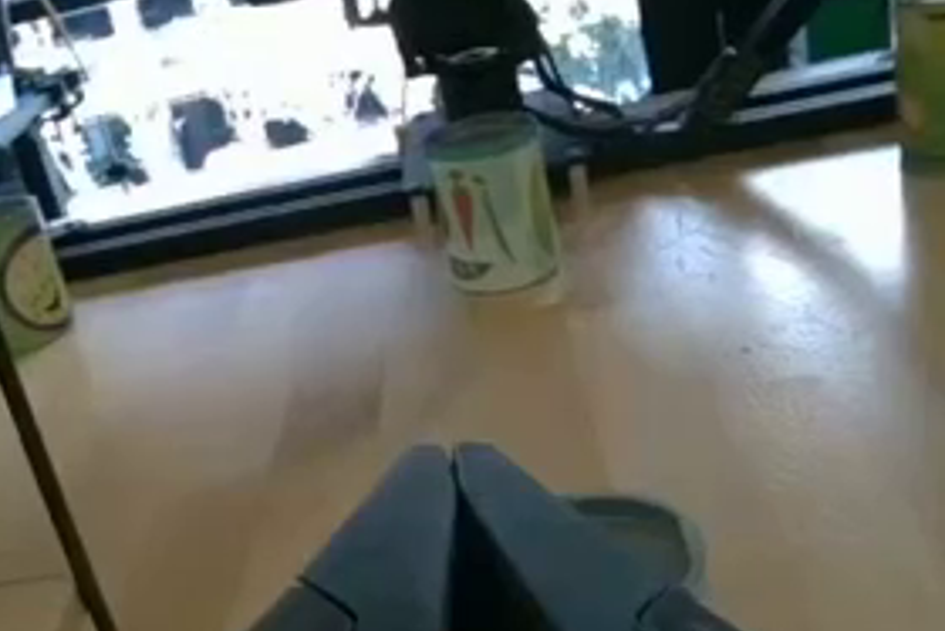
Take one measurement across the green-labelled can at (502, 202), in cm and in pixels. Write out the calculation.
Real size: about 6.1 cm
Edges: (438, 215), (548, 194)
Apparent size = sqrt((548 - 438)^2 + (215 - 194)^2) = 112 px
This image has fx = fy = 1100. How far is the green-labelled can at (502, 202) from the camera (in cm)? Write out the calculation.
Distance from the camera = focal length * real size / apparent size = 1100 * 6.1 / 112 = 59.9 cm
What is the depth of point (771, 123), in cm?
73.9
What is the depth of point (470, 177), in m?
0.593
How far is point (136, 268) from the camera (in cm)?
80.8
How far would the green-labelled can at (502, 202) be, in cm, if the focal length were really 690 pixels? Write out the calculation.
Distance from the camera = focal length * real size / apparent size = 690 * 6.1 / 112 = 37.6 cm
